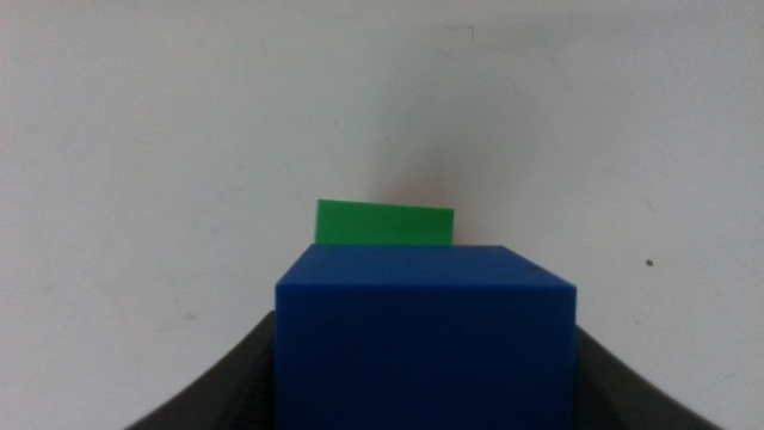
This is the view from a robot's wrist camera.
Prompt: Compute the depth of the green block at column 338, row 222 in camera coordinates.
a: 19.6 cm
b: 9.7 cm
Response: a

